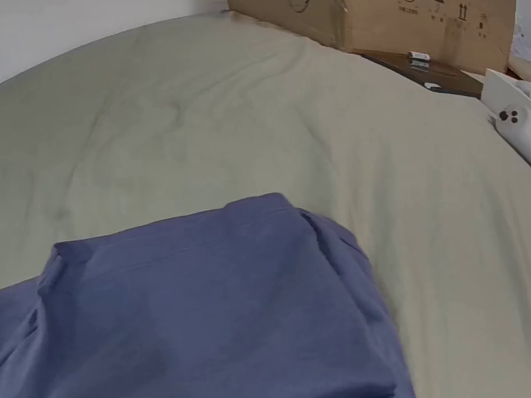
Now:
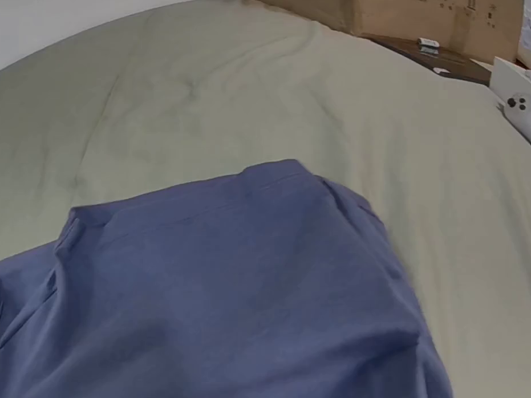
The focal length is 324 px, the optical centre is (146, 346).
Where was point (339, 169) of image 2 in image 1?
[325, 198]
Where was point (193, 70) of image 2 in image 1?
[181, 92]
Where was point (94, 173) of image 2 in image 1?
[79, 203]
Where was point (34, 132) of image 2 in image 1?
[23, 157]
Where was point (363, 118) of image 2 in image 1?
[351, 142]
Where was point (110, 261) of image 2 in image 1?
[90, 301]
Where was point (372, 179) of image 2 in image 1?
[359, 207]
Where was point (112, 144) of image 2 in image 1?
[97, 172]
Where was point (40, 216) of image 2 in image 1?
[25, 248]
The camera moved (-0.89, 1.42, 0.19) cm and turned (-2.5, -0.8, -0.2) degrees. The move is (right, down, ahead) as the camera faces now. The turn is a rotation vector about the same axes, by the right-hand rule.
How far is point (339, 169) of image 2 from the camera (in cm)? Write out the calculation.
In image 1: (325, 198)
Lens distortion: too large to triangulate
Depth by eye ≈ 17.9 cm
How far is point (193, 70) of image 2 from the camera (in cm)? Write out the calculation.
In image 1: (181, 92)
Lens distortion: too large to triangulate
Depth by eye ≈ 29.6 cm
